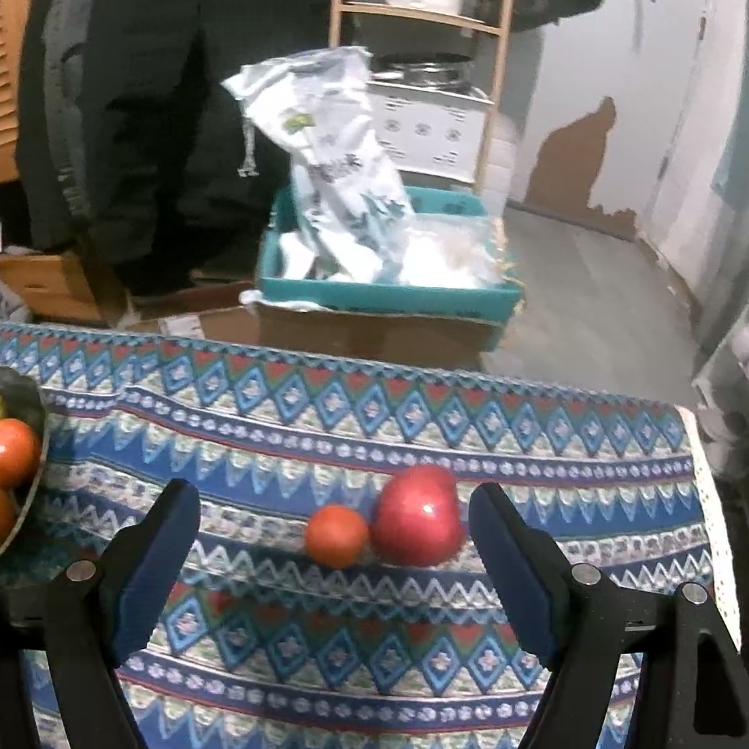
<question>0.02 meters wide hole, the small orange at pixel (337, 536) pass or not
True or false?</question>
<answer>false</answer>
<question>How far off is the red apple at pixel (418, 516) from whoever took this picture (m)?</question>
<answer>Roughly 0.251 meters from the viewpoint.</answer>
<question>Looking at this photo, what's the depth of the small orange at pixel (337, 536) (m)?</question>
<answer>The camera is 0.264 meters from the small orange at pixel (337, 536).</answer>
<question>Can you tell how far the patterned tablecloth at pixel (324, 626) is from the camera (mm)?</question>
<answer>Estimated at 257 millimeters.</answer>
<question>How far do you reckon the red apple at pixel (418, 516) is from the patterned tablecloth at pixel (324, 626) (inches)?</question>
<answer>Somewhere around 4.1 inches.</answer>
